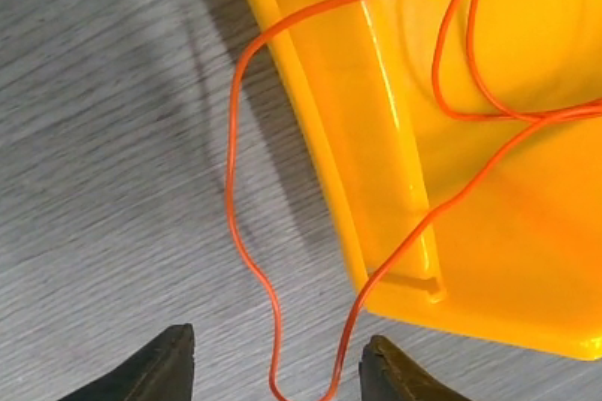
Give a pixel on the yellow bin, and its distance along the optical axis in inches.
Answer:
column 553, row 187, 6.9 inches
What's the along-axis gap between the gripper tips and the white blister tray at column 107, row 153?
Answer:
There isn't a white blister tray in this view.
